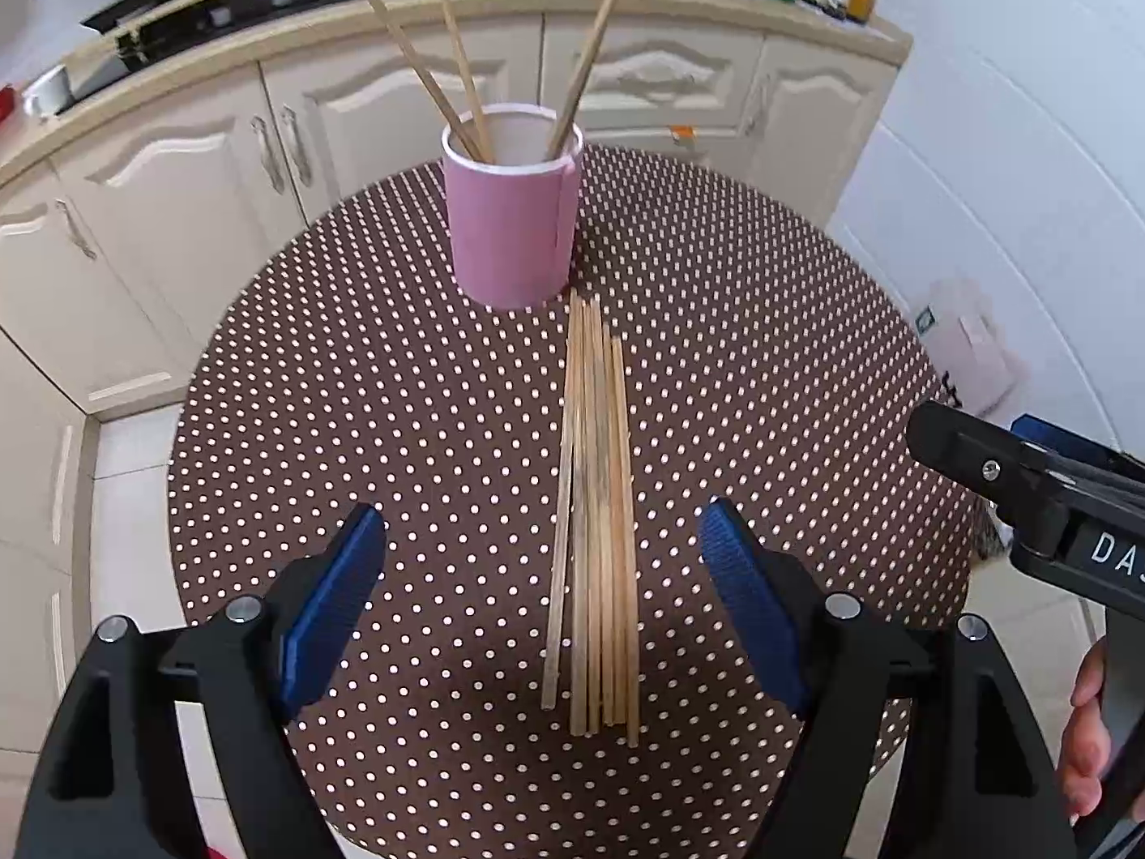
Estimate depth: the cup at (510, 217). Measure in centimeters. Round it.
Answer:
The cup at (510, 217) sits about 26 cm away.
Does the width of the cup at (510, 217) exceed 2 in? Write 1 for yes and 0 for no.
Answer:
1
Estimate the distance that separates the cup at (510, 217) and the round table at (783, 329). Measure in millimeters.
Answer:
They're about 210 mm apart.
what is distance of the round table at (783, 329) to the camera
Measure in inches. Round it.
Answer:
Roughly 13 in from the viewpoint.
